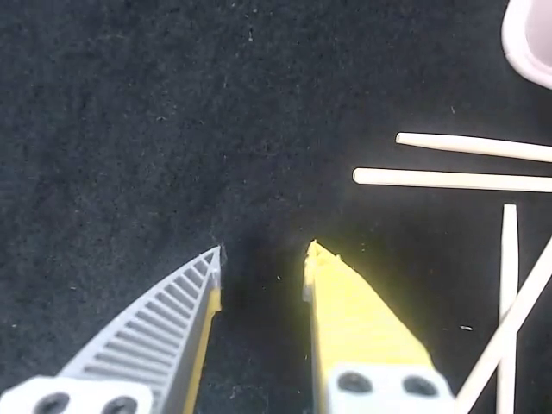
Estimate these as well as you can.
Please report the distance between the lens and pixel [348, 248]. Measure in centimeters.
14.7

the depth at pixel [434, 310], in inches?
5.8

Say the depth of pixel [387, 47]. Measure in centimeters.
15.0

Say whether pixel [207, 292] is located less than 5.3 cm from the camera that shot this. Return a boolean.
false

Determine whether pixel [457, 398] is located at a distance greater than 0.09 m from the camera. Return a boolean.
true

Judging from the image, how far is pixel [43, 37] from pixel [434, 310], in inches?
6.9

